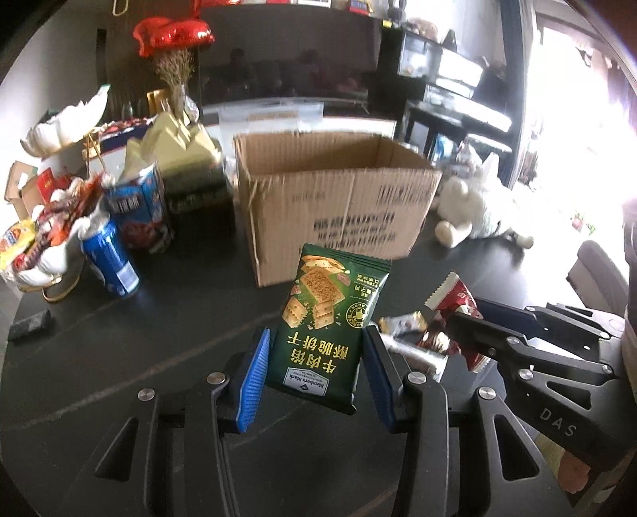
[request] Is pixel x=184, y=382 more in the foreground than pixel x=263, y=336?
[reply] No.
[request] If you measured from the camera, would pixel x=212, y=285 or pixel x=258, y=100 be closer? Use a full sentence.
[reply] Pixel x=212, y=285 and pixel x=258, y=100 differ in depth, and the closer of them is pixel x=212, y=285.
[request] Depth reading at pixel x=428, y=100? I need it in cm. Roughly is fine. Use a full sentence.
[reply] The range from the camera to pixel x=428, y=100 is 112 centimeters.
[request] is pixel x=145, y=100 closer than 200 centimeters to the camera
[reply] Yes.
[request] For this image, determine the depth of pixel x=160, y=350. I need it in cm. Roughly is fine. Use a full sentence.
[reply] The depth of pixel x=160, y=350 is 23 centimeters.
